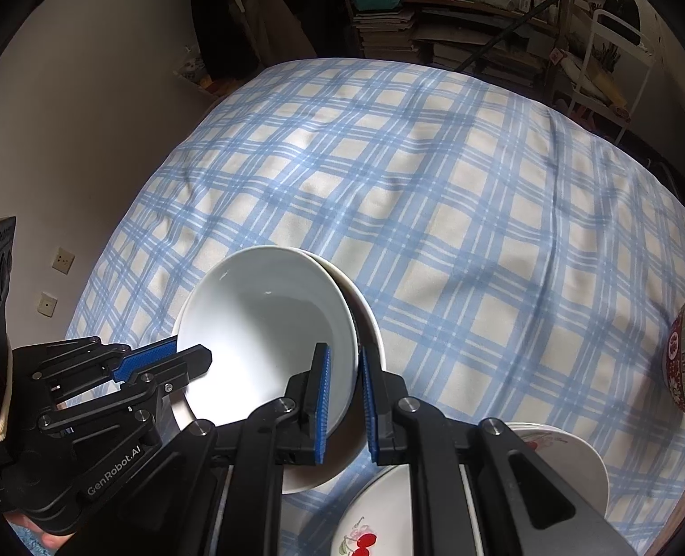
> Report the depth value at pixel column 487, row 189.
about 7.6 inches
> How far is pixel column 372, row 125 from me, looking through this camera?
about 9.9 inches
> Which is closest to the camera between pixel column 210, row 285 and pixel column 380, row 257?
pixel column 210, row 285
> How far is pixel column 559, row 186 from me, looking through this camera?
about 7.3 inches
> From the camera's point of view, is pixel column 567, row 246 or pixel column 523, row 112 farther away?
pixel column 523, row 112
